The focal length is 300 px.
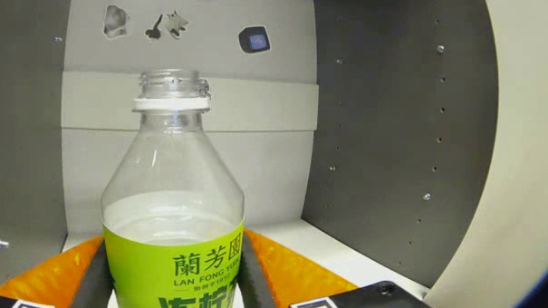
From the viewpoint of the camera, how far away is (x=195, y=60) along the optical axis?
0.982 ft

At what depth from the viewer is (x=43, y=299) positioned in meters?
0.066

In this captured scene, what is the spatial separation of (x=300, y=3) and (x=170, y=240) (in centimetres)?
38.0

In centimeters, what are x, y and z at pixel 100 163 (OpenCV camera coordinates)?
(-19.2, 1.9, 28.3)

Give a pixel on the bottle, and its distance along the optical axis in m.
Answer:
[175, 227], 0.099 m

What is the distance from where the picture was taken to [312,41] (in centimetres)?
37.2

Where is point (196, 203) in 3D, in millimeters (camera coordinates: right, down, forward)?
(-28, 22, 105)

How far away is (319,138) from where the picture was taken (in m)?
0.395

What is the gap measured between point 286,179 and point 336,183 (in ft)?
0.232

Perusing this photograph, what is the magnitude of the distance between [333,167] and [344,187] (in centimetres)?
3.5

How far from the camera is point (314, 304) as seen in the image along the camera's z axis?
0.085 m

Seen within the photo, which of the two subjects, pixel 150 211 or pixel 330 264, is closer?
pixel 150 211

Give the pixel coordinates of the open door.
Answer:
[536, 74]

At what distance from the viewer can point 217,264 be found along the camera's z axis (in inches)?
4.28

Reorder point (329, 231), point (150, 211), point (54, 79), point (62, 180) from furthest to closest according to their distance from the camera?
1. point (329, 231)
2. point (62, 180)
3. point (54, 79)
4. point (150, 211)

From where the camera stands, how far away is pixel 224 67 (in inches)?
12.50

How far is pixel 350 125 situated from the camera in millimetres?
343

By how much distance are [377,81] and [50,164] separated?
36.0cm

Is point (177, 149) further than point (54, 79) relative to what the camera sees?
No

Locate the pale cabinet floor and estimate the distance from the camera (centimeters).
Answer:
[320,246], 36.2 centimeters
